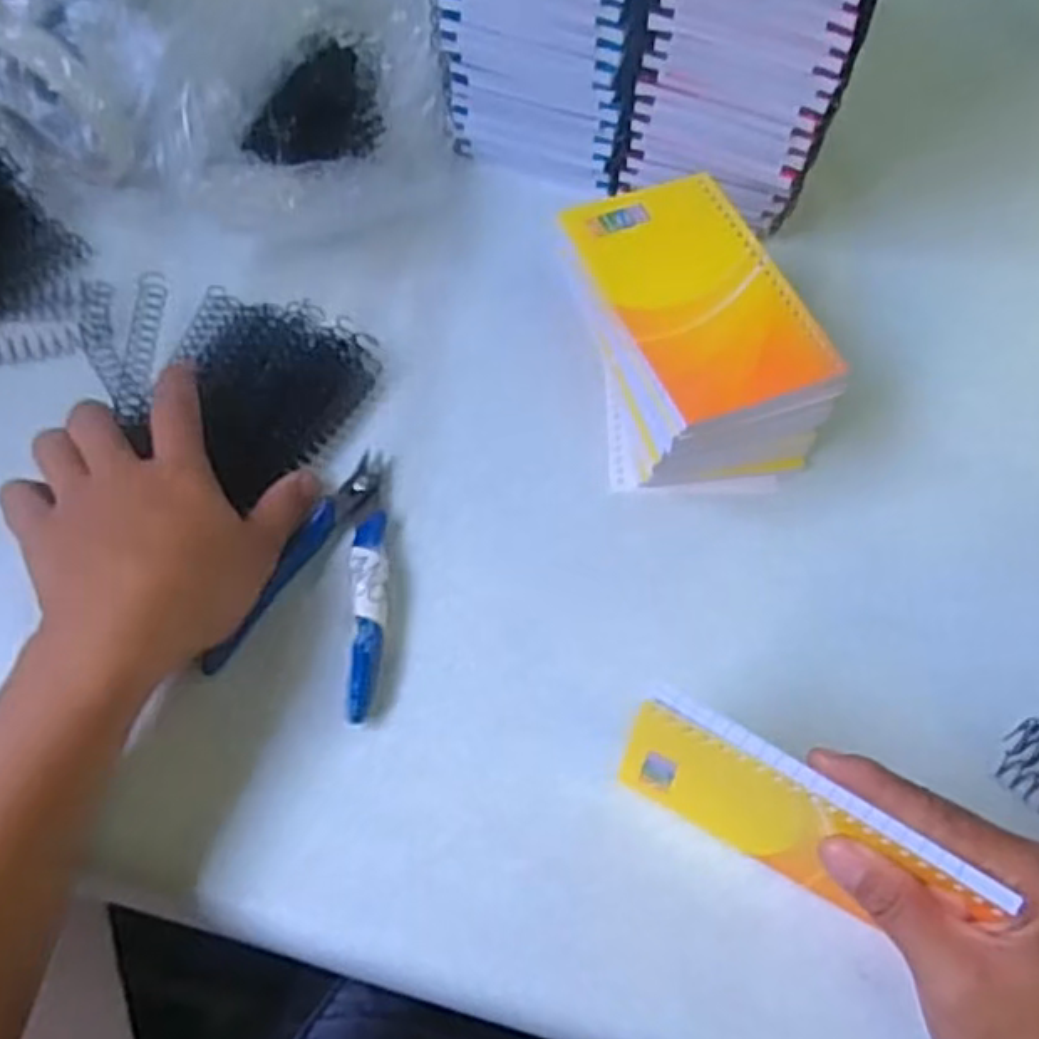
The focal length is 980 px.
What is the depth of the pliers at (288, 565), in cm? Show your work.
Edges: (385, 466), (201, 661)
Physical size across the view ≈ 11.5 cm
Size in the image = √((385 − 201)² + (661 − 466)²) = 268 px
Distance = focal length × physical size / size in the image = 980 × 11.5 / 268 = 42.1 cm
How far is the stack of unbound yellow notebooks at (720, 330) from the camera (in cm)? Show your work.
Edges: (667, 182), (757, 475)
Physical size across the view ≈ 14.3 cm
Size in the image = √((757 − 667)² + (475 − 182)²) = 307 px
Distance = focal length × physical size / size in the image = 980 × 14.3 / 307 = 45.6 cm
